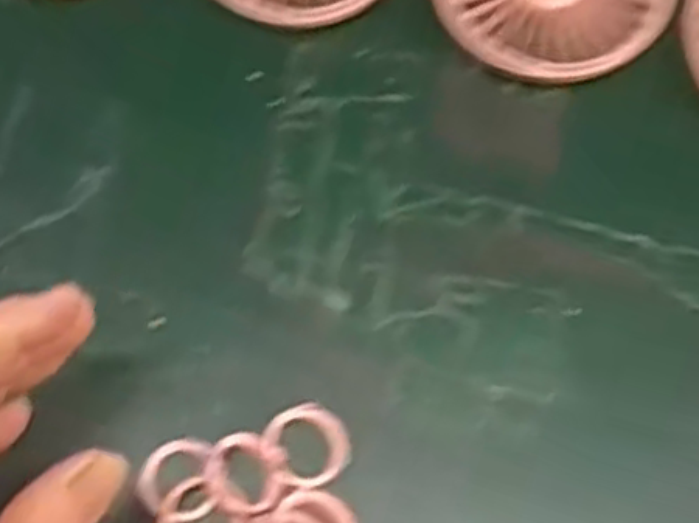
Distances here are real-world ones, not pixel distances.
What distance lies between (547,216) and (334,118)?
8.9 cm

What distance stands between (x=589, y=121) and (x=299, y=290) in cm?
12.9

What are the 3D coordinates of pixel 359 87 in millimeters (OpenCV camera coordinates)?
(3, -68, 393)

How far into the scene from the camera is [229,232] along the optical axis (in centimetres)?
36.6

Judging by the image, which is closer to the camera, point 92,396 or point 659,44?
point 92,396

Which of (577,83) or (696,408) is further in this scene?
(577,83)

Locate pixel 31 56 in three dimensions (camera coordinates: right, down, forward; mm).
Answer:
(-124, -80, 382)

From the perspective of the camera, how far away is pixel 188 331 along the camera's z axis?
1.166 feet

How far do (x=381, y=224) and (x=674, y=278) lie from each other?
0.356 feet

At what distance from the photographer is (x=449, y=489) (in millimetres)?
349

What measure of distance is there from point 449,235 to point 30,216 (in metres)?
0.157

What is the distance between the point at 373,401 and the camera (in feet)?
1.154

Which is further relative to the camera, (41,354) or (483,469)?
(483,469)

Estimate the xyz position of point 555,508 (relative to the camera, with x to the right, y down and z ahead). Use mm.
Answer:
(72, 87, 348)

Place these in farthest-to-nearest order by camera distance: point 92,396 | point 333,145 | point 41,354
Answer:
point 333,145 > point 92,396 > point 41,354

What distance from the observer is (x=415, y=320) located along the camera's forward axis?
0.361 meters

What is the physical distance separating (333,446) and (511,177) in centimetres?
12.4

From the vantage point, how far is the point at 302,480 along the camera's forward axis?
331mm

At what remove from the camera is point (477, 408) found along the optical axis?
0.354 meters

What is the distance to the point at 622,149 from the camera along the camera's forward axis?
38.3cm

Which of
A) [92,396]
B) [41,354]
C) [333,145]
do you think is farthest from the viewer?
[333,145]

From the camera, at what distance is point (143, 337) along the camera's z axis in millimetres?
353

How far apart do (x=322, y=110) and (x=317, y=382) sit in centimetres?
10.8
